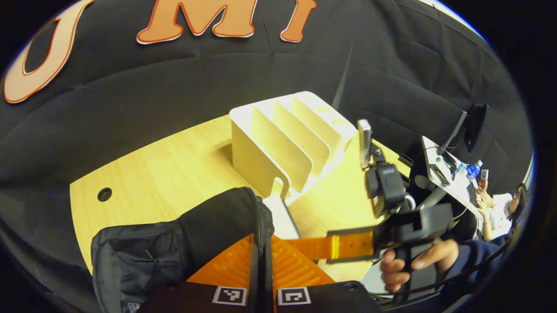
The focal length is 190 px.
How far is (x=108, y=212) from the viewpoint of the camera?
29.7 cm

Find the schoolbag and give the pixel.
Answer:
(177, 242)

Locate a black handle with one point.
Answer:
(416, 231)

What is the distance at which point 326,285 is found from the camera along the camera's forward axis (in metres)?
0.064

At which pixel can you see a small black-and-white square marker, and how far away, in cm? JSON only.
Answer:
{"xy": [228, 295], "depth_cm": 5.5}

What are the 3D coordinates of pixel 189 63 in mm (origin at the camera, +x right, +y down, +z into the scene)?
(-243, -310, 419)

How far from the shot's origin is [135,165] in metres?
0.436

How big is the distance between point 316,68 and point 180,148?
820 millimetres

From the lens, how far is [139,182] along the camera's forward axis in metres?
0.398

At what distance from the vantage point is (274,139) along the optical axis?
1.508ft

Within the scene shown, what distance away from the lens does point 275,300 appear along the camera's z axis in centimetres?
5.9

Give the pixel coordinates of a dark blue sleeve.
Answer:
[475, 257]

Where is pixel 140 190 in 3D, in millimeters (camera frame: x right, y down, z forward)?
(-363, 99, 380)

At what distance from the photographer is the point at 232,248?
109mm

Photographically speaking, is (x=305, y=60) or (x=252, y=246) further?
(x=305, y=60)

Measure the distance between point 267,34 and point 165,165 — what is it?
0.608m

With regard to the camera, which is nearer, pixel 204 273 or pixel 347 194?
pixel 204 273

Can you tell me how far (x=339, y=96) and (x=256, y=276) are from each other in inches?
54.88

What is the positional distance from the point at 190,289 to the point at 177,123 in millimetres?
615

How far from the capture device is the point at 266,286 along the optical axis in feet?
0.230
